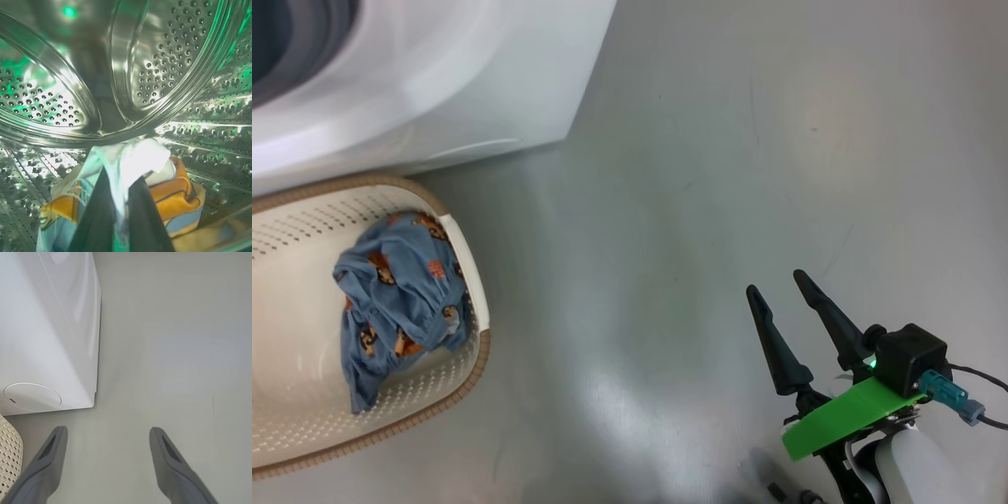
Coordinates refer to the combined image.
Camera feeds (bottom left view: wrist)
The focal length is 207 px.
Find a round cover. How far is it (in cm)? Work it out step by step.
Location: (31, 397)
Endpoints: (3, 391), (60, 402)
Size in pixels = √((60 − 3)² + (402 − 391)²) = 58 px
True size ≈ 10.5 cm
Depth = focal length × true size / size in pixels = 207 × 10.5 / 58 = 37.5 cm
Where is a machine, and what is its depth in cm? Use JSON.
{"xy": [1, 331], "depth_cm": 25.6}
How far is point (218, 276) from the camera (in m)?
0.555
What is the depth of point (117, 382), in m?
0.461
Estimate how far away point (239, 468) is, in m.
0.320
